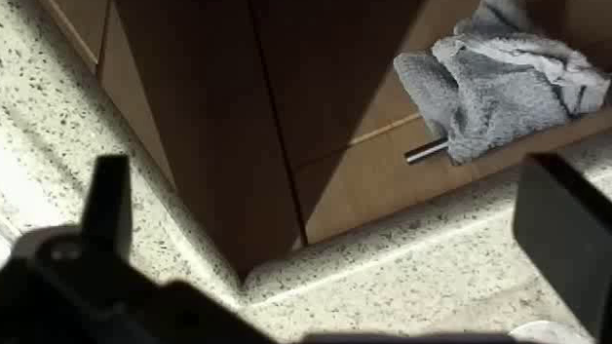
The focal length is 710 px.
Of the spot at x=602, y=124 and the spot at x=205, y=43, the shallower in depth is the spot at x=602, y=124.
Of the spot at x=580, y=28 and the spot at x=535, y=165, the shallower in depth is the spot at x=535, y=165.
Of the spot at x=284, y=81 and the spot at x=464, y=272, the shallower in depth is the spot at x=464, y=272.
The distance between the lens and the spot at x=133, y=110 is 53.6cm.
A string stretched from the spot at x=464, y=272 to the spot at x=133, y=110 would measure 28.9cm.
